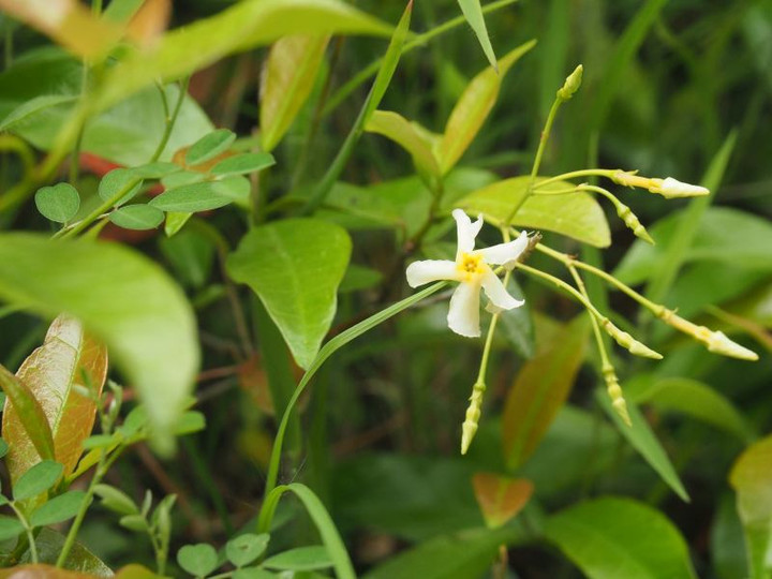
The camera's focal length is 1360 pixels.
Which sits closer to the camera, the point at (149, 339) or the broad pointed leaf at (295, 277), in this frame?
I'd say the point at (149, 339).

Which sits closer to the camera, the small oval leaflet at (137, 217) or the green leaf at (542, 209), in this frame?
I'd say the small oval leaflet.

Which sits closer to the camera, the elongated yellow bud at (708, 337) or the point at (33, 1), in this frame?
I'd say the point at (33, 1).

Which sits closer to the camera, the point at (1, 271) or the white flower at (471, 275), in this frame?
I'd say the point at (1, 271).

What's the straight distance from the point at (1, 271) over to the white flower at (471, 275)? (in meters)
Just about 0.099 m.

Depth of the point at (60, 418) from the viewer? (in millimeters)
279 mm or so.

